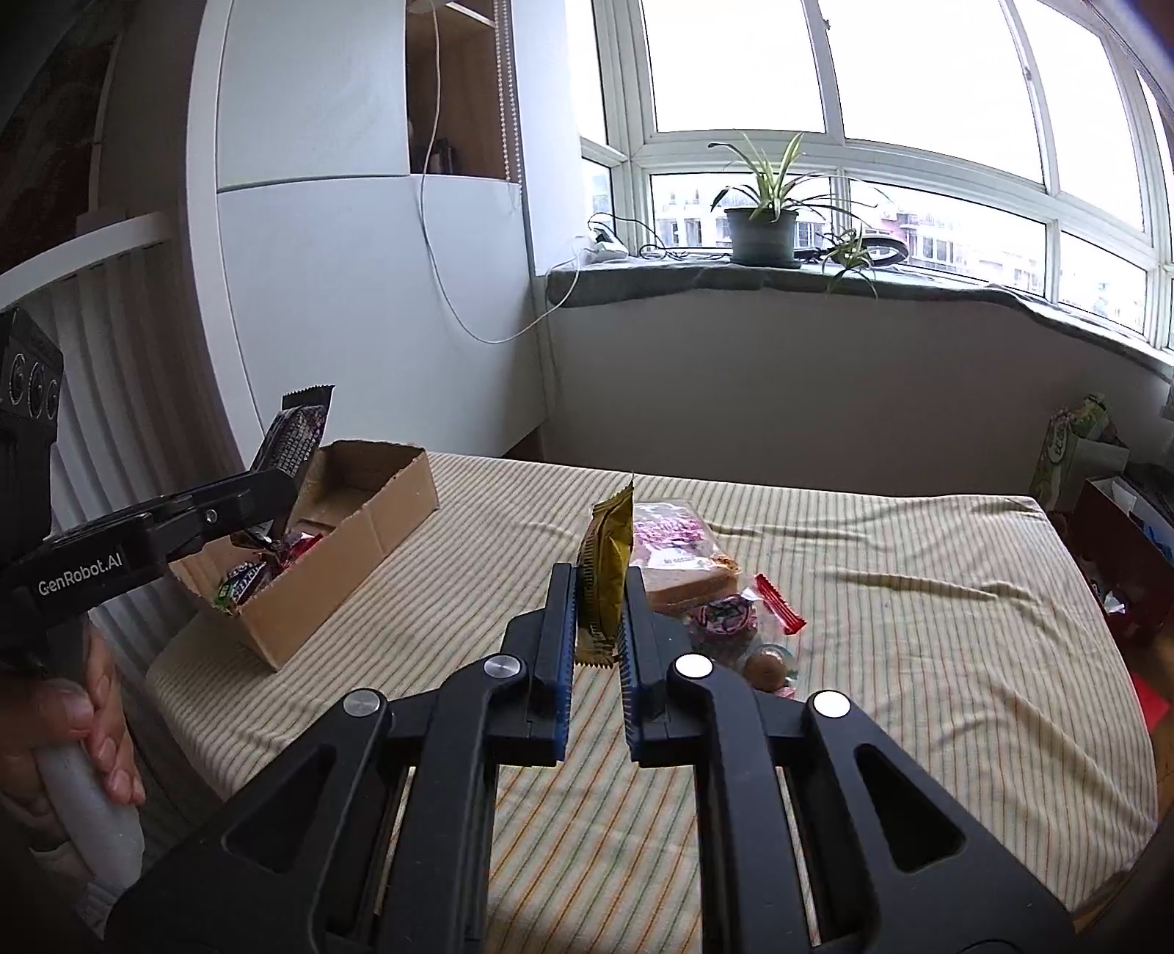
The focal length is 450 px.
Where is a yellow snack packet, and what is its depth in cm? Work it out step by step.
Pixel: (604, 579)
Edge pixels: (578, 569), (624, 576)
Apparent size = √((624 − 578)² + (576 − 569)²) = 47 px
Actual size ≈ 1.1 cm
Depth = focal length × actual size / apparent size = 450 × 1.1 / 47 = 10.5 cm
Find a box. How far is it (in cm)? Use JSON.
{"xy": [366, 529], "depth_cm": 34.0}
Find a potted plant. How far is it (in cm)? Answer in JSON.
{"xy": [759, 219], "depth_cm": 69.9}
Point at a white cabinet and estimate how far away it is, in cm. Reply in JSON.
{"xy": [352, 309], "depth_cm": 48.6}
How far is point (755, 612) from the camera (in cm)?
25.3
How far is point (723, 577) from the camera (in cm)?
27.9
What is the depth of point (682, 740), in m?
0.06
